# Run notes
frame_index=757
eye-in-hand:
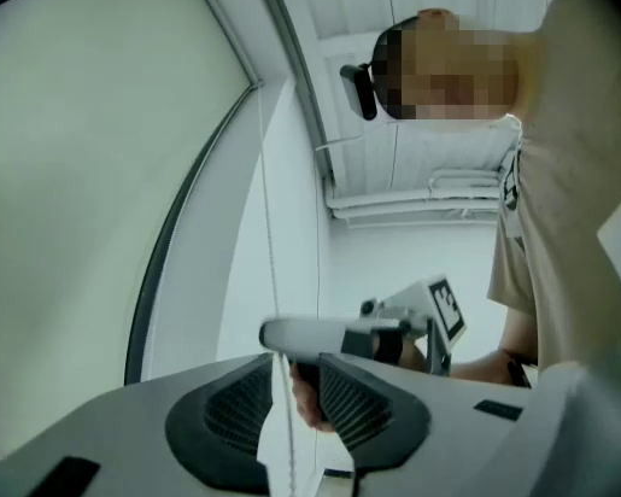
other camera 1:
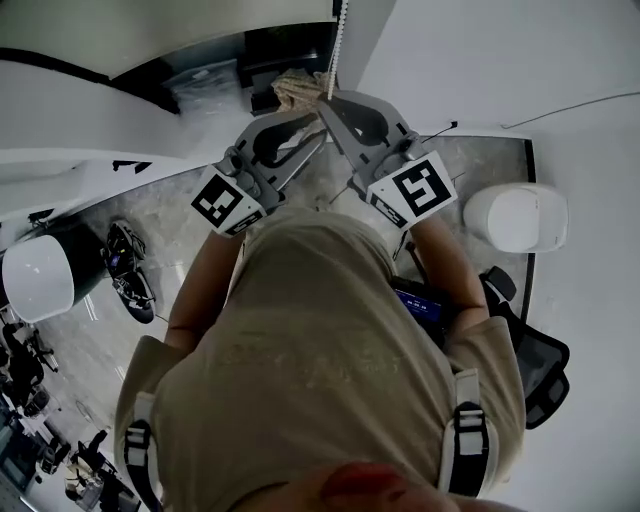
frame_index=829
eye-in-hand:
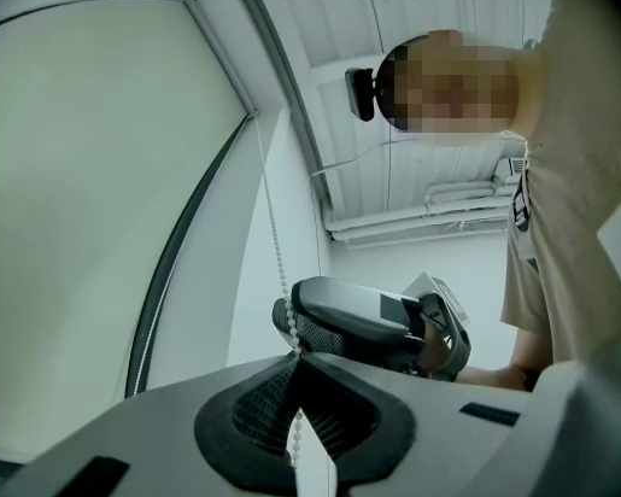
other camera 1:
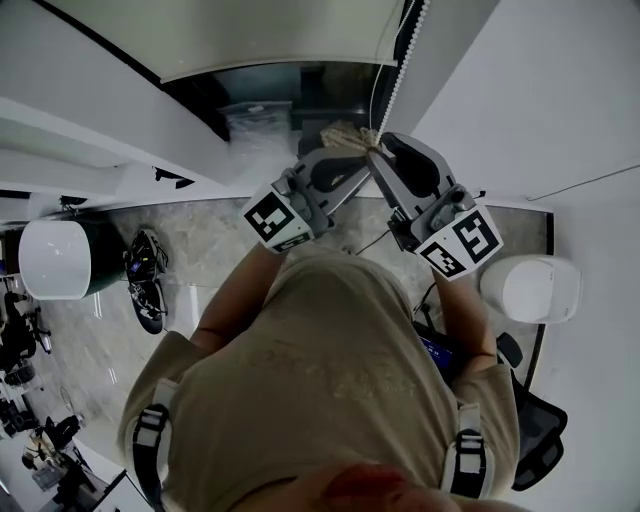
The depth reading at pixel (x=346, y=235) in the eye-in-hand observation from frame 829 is 71.4 inches.
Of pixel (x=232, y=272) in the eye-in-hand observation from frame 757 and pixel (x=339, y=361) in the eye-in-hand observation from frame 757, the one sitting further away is pixel (x=232, y=272) in the eye-in-hand observation from frame 757.
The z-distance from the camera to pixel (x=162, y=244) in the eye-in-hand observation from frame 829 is 15.2 inches.
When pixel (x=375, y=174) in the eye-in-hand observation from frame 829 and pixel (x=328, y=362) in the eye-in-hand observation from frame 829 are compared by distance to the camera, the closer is pixel (x=328, y=362) in the eye-in-hand observation from frame 829.
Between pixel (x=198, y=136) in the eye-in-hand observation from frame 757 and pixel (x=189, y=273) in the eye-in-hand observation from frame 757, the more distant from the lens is pixel (x=198, y=136) in the eye-in-hand observation from frame 757.
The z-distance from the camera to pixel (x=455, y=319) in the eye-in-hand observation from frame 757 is 5.3 inches.
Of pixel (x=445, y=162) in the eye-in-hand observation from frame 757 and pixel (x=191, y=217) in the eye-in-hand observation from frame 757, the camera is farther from pixel (x=445, y=162) in the eye-in-hand observation from frame 757.
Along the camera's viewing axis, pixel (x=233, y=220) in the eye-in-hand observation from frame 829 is 17.0 inches out.
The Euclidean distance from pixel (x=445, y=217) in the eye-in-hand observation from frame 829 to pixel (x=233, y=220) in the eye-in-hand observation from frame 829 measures 75.7 inches.
